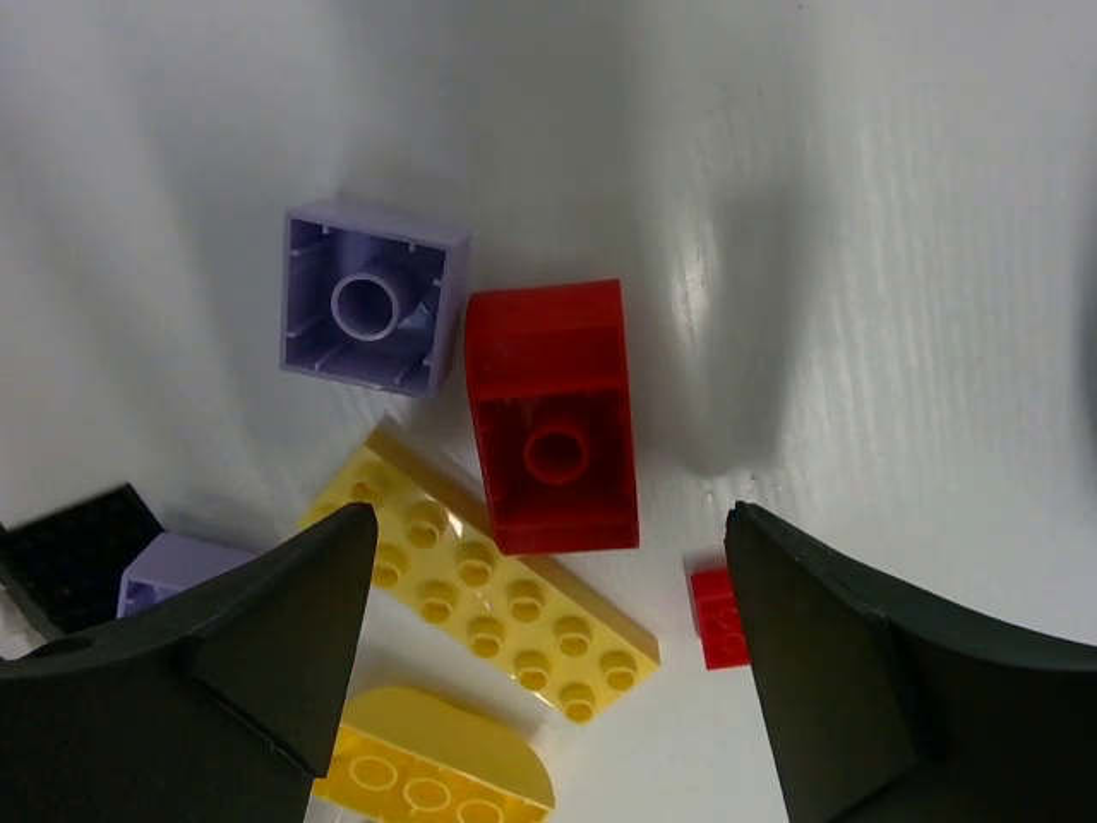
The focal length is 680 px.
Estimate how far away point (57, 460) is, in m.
0.17
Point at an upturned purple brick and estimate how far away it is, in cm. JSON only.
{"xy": [374, 299], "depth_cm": 13.2}
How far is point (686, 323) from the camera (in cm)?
14.6
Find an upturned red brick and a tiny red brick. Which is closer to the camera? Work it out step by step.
Upturned red brick: pixel (554, 420), depth ≈ 13.7 cm
Tiny red brick: pixel (719, 616), depth ≈ 16.8 cm
Compare the depths: 13.7 < 16.8
Closer: upturned red brick
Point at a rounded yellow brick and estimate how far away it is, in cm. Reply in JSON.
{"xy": [439, 768], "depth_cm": 17.9}
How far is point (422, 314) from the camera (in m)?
0.13
